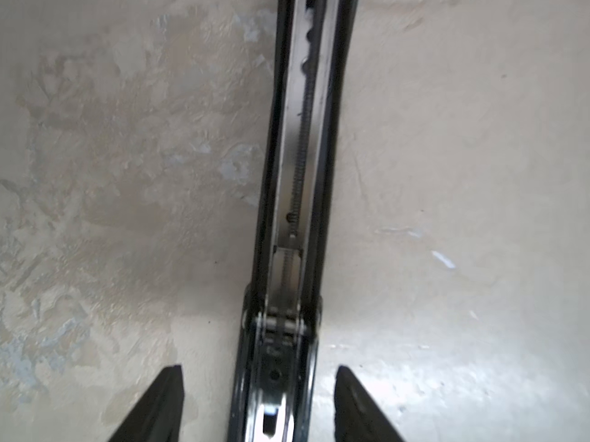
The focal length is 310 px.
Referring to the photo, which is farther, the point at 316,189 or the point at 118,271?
the point at 118,271

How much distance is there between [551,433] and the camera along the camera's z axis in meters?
0.135

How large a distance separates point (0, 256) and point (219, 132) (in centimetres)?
12.3

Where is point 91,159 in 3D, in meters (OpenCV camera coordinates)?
(-0.092, -0.026, 0.125)

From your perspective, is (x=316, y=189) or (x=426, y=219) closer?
(x=316, y=189)

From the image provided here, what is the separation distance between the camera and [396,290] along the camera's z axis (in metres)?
0.130

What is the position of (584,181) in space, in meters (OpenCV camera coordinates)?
(0.102, -0.014, 0.124)

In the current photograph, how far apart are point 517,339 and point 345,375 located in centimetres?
8.1

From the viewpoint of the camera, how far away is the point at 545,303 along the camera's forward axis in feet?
0.424

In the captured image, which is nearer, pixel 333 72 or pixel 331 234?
pixel 333 72

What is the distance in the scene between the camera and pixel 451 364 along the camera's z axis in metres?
0.133

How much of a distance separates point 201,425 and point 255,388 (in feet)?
0.181

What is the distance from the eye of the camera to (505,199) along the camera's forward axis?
125 mm

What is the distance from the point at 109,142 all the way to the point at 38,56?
4.9 cm

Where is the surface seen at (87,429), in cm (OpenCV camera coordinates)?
(-10.2, 9.6, 14.0)

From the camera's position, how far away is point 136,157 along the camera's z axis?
12.5cm

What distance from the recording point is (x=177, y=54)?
12.0cm

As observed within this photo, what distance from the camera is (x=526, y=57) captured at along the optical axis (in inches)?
4.70

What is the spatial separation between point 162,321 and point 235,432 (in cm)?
5.3

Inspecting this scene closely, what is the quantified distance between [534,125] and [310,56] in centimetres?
8.7

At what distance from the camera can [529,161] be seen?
12.4cm
